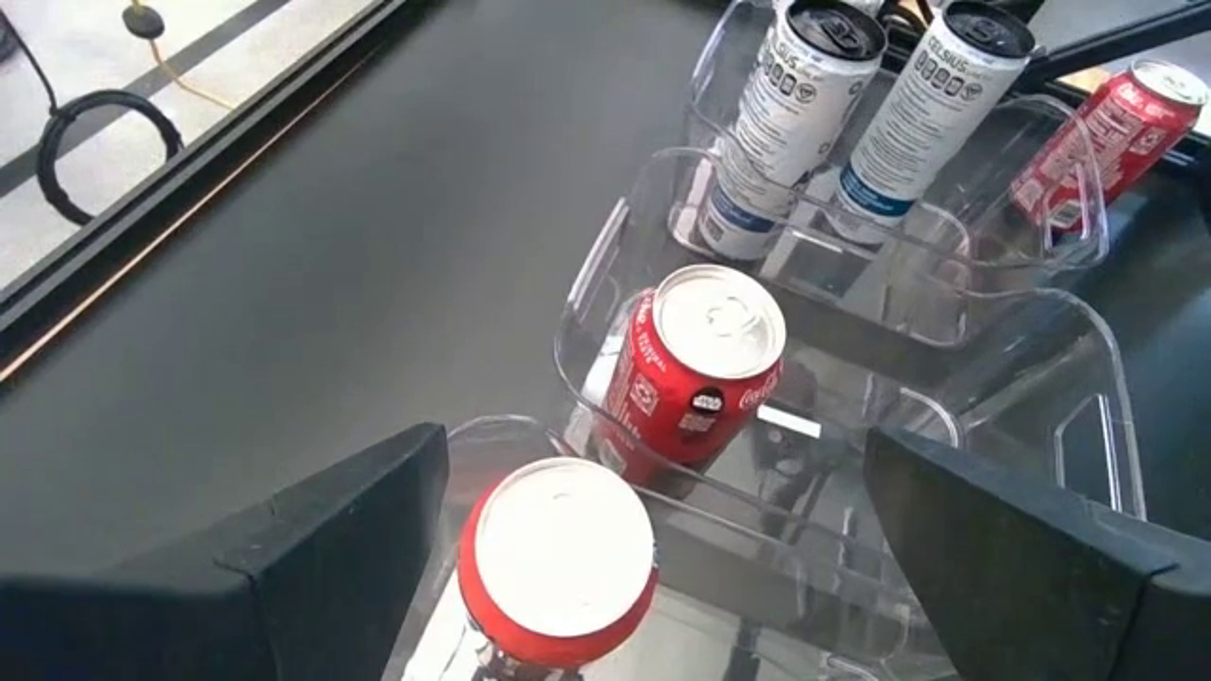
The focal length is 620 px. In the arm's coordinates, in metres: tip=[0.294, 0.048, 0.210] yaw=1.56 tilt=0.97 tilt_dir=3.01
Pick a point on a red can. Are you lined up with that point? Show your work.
Red can: at (559, 564)
Spot straight below the gripper: (594, 581)
Offset right in the image ~ -0.011 m
Offset up in the image ~ 0.005 m
Image right, in the arm's axes = (cos(yaw), sin(yaw)) = (cos(1.56), sin(1.56)) = (0.011, 1.000)
Image up, in the arm's axes = (-sin(yaw), cos(yaw)) = (-1.000, 0.011)
Move = offset right * image right + offset up * image up = -0.011 * (0.011, 1.000) + 0.005 * (-1.000, 0.011) = (-0.005, -0.011) m
Target = tip + move = (0.294, 0.048) + (-0.005, -0.011) = (0.289, 0.037) m
Distance to move = sqrt((-0.005)**2 + (-0.011)**2) = 0.012 m
Lined up (within 0.02 m)? 0.012 < 0.02, so yes
